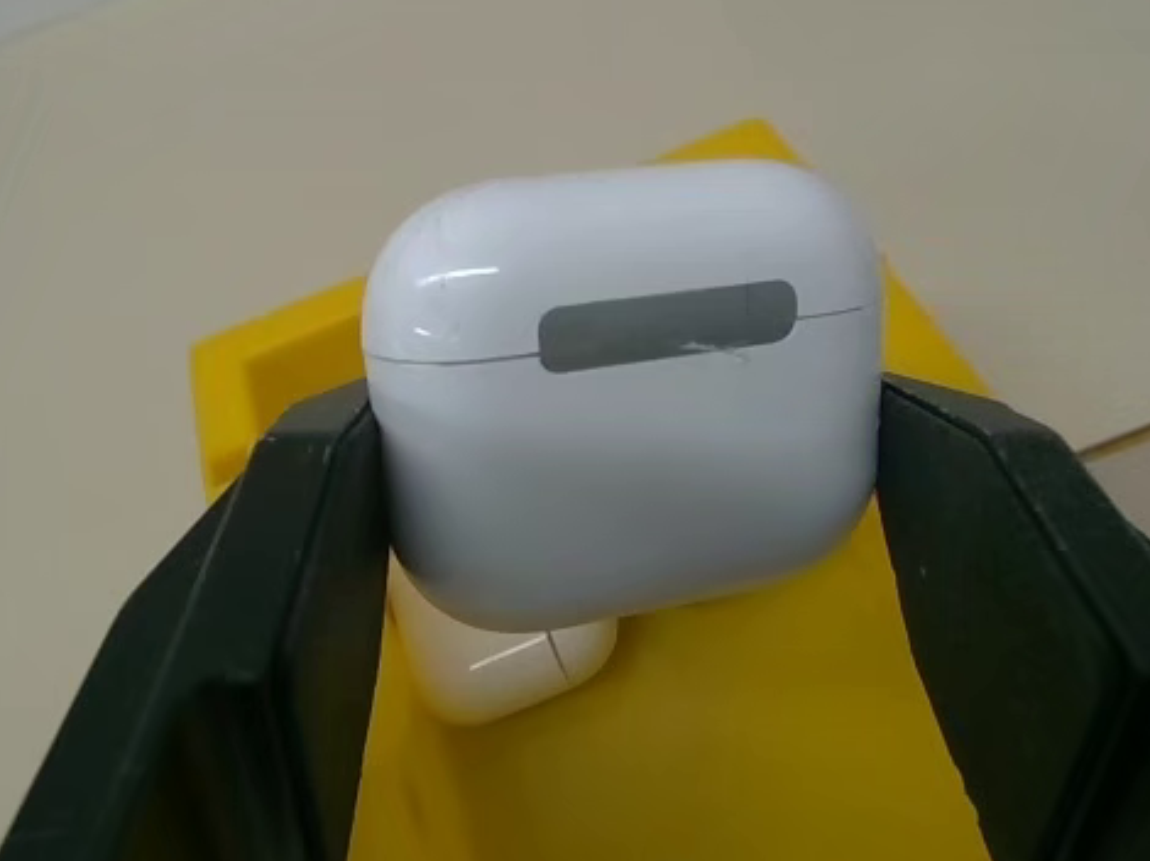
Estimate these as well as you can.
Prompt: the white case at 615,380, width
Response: roughly 4.8 centimeters

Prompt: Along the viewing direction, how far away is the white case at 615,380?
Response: roughly 8.5 centimeters

